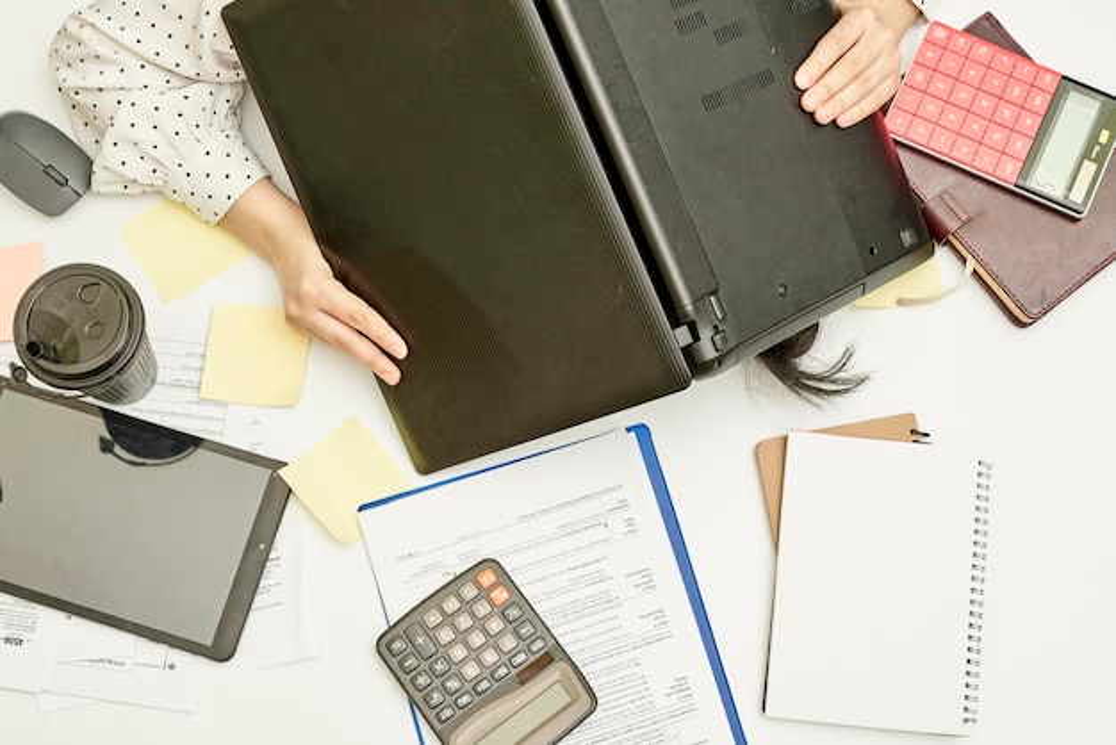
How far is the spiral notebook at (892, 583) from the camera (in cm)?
77.9
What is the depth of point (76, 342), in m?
0.716
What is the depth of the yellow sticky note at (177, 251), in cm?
82.0
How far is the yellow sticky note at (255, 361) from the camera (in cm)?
80.9
